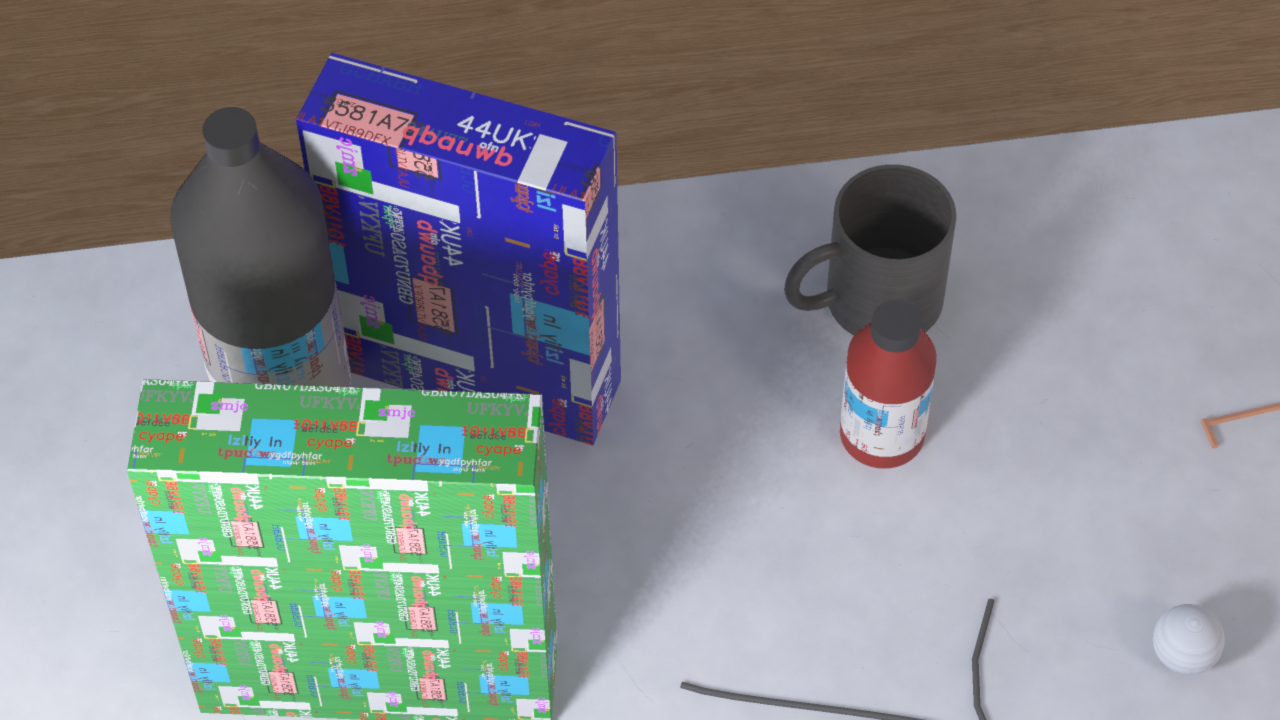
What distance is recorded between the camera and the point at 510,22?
308.0cm

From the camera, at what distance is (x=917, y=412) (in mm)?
1763

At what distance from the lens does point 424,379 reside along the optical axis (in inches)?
71.77

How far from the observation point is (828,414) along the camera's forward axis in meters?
1.83

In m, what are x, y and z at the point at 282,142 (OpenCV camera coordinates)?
(-0.378, -0.230, 2.992)

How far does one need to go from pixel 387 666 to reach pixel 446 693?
0.150 feet

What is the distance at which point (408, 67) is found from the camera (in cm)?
304.7

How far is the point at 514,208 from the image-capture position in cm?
162.6

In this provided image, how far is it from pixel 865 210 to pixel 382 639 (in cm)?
45.7

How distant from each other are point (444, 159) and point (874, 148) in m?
1.42

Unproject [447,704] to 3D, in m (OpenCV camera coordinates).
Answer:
(-0.115, 0.206, 1.689)

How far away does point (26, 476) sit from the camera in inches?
71.18

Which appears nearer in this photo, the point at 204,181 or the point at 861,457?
the point at 204,181

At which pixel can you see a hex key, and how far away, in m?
[1232,417], 1.823 m

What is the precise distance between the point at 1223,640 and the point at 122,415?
2.334ft

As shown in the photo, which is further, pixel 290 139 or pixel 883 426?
pixel 290 139

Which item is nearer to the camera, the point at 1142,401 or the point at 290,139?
the point at 1142,401

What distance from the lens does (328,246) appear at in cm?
166.5
